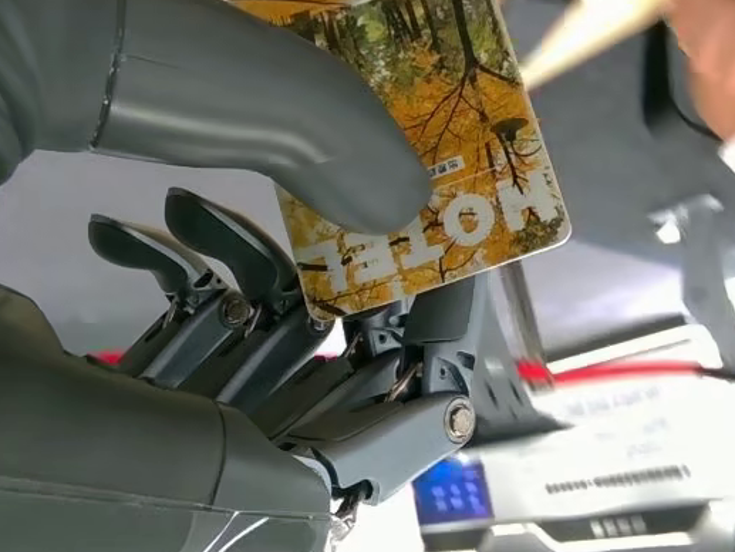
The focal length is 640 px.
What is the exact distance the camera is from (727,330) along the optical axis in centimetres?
327.4

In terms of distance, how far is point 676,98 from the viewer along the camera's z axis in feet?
3.21

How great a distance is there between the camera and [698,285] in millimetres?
3371

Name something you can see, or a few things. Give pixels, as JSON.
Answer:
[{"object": "room key card", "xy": [410, 107]}]

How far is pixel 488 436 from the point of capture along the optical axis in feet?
4.14
